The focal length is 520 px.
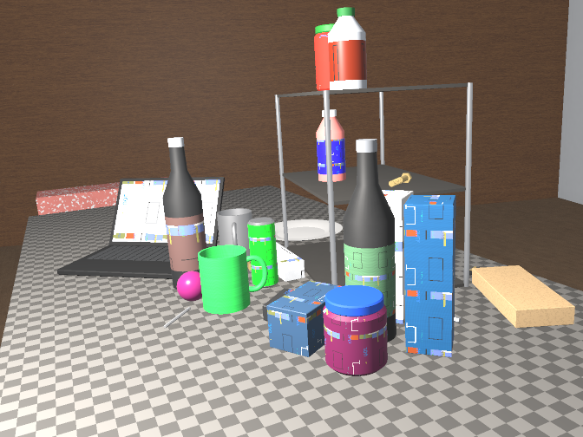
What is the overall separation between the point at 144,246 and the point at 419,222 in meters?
0.856

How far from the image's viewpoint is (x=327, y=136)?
33.13 inches

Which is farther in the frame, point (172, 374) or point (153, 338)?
point (153, 338)

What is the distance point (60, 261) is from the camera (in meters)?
1.302

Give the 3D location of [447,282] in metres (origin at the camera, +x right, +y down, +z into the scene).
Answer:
(0.211, 0.086, 0.692)

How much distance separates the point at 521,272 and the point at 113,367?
0.713m

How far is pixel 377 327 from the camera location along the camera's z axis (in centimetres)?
67.1

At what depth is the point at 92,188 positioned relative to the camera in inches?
89.80

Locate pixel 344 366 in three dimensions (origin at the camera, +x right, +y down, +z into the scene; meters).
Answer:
(0.071, 0.195, 0.679)

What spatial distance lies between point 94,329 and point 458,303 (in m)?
0.628

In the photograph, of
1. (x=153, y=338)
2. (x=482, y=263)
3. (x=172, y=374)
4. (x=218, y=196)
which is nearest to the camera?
(x=172, y=374)

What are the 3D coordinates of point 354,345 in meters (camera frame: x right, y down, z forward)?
(0.082, 0.165, 0.668)

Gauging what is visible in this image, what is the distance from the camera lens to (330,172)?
33.66 inches

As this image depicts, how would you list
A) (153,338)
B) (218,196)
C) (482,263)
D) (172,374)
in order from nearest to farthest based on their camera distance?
(172,374)
(153,338)
(482,263)
(218,196)

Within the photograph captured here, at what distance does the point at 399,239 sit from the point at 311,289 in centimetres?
16.0

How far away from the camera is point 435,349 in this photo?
2.362 ft

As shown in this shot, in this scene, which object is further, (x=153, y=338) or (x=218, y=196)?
(x=218, y=196)

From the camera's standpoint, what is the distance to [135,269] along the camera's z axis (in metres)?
1.162

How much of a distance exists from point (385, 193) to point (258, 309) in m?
0.308

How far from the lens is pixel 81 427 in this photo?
61.6cm

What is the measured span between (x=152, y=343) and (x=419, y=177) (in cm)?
61.4

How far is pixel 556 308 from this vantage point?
780mm
